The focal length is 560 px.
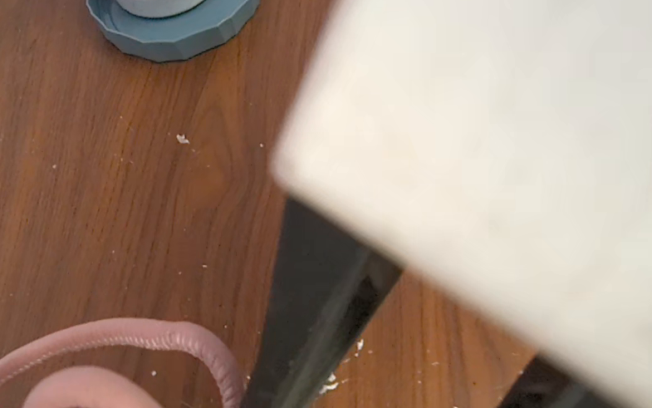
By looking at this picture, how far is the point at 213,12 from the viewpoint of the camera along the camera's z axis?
0.410 meters

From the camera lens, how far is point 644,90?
0.162ft

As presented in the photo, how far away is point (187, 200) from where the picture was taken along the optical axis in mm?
353

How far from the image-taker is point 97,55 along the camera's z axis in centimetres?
42.1

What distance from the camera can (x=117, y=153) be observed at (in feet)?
1.223

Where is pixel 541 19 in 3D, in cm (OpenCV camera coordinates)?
(1.5, -1.2, 5.0)

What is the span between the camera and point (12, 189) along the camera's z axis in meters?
0.358

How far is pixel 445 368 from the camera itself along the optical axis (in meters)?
0.304

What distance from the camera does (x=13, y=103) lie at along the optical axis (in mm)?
399

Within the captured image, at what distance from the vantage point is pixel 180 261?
0.331m
